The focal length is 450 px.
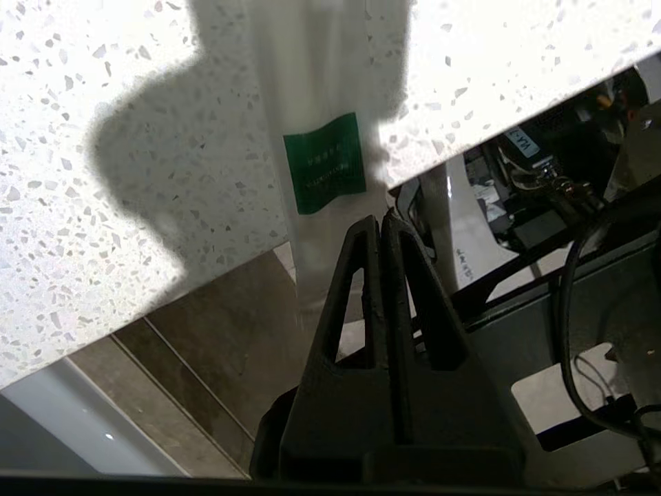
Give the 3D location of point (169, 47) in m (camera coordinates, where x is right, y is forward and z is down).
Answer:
(-0.051, 0.142, -0.063)

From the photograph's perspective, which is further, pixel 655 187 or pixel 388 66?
pixel 655 187

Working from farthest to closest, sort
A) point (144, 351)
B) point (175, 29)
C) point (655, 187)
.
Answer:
point (144, 351), point (655, 187), point (175, 29)

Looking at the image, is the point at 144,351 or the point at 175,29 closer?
the point at 175,29

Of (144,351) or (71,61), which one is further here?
(144,351)

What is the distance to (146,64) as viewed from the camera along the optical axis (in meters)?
0.144

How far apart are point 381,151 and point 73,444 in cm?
59.8

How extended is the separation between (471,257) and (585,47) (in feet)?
2.640

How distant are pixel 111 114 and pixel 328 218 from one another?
0.080 meters

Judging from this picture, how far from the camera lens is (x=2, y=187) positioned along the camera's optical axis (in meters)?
0.161

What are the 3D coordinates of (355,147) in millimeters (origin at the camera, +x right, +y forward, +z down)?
(8, 154, -34)

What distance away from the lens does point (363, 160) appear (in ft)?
0.518

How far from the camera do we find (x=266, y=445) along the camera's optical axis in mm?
247

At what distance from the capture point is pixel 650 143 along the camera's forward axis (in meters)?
0.325

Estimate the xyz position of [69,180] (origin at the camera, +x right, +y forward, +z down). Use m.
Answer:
(-0.092, 0.161, -0.024)

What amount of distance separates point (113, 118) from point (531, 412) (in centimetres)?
24.2

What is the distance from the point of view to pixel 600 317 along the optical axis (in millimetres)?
210

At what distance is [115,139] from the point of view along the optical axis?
6.09 inches

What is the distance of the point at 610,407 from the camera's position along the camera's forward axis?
9.44 inches

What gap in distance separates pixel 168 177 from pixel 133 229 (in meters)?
0.026

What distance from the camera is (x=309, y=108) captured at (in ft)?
0.463

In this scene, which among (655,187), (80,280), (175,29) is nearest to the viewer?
(175,29)

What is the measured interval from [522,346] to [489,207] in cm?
71.6
